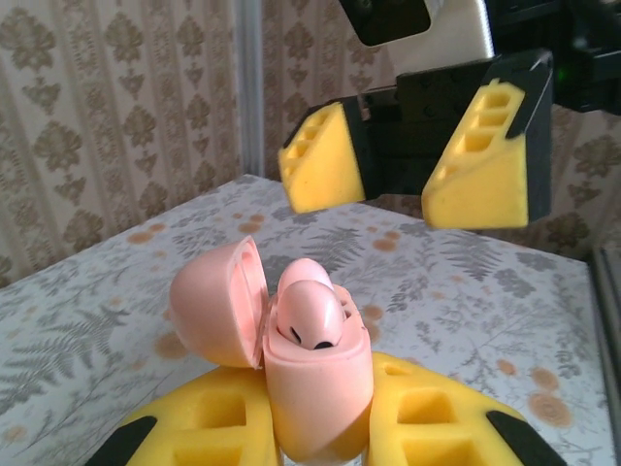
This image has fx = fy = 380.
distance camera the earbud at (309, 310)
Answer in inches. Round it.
Approximately 3 in.
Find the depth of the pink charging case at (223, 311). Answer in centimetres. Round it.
Close to 6 cm.
